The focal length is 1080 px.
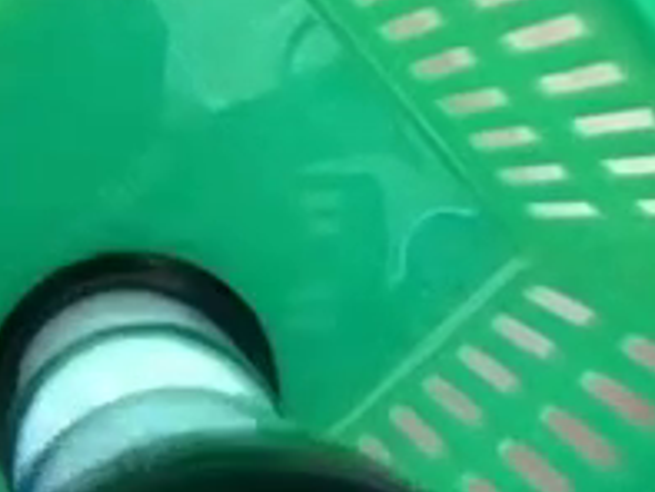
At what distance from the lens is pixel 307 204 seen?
0.178 m

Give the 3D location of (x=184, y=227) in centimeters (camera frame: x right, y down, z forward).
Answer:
(-2.3, -0.3, 17.4)

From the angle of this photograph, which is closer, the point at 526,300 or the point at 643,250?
the point at 643,250

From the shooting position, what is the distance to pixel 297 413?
182 millimetres

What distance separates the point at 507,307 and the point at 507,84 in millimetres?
41

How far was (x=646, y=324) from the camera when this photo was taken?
163 mm

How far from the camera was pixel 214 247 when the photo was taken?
17.6 cm

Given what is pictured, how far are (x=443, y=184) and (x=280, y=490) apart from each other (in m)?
0.116

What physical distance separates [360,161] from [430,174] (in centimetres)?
1.2

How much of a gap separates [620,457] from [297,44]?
0.252ft

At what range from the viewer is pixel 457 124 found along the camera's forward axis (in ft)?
0.571

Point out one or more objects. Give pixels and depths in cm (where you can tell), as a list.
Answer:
- white hourglass (124,397)
- green tray (493,147): 17.2 cm

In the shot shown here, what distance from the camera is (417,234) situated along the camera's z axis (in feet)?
0.600

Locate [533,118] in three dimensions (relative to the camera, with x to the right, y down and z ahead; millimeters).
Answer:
(27, -17, 160)

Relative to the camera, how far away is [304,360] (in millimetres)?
182

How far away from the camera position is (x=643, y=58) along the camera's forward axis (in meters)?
0.133
